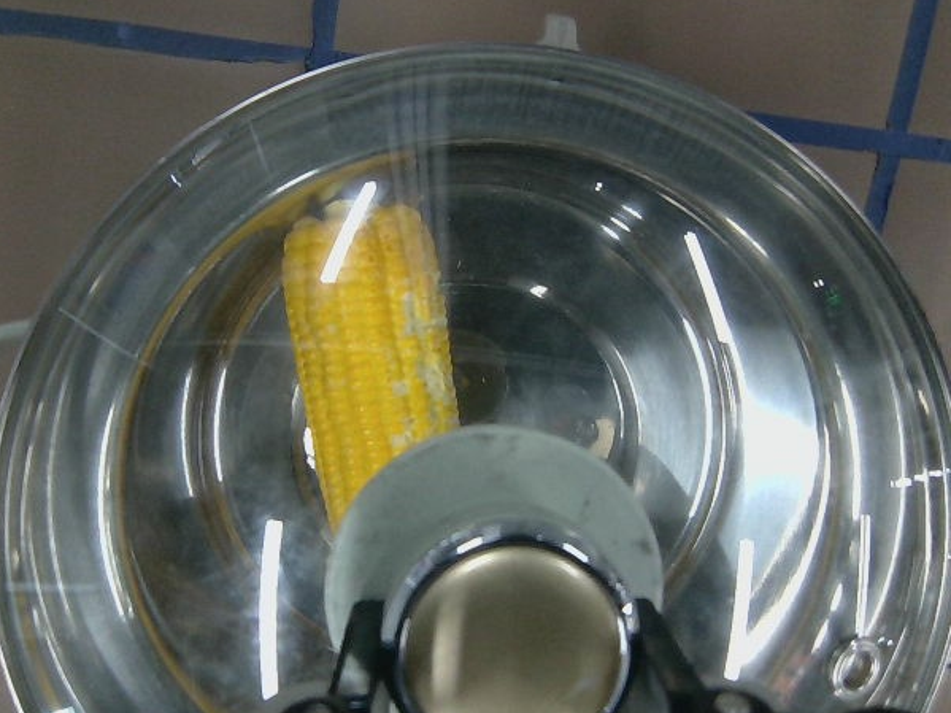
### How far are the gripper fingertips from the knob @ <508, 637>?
2.6 cm.

